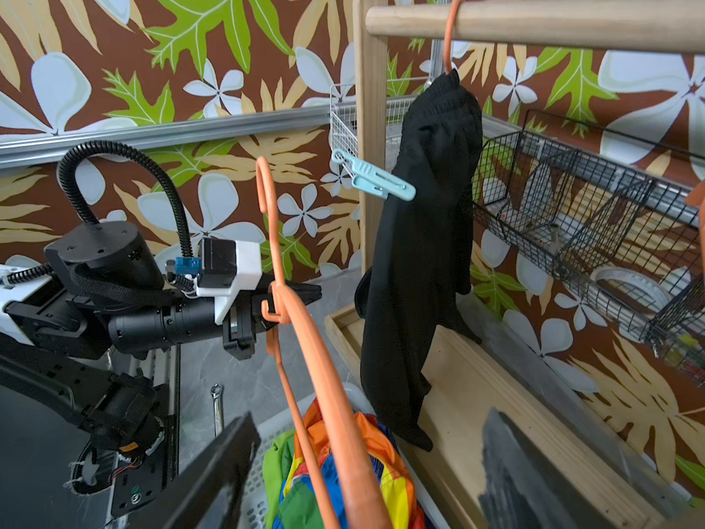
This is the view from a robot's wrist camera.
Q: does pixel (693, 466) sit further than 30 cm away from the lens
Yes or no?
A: yes
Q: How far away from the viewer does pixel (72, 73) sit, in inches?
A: approximately 18.5 in
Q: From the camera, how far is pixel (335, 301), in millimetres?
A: approximately 791 mm
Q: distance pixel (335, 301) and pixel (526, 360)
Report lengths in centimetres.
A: approximately 46.6 cm
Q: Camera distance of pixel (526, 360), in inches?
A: approximately 25.2 in
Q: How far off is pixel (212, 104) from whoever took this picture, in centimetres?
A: approximately 56.4 cm
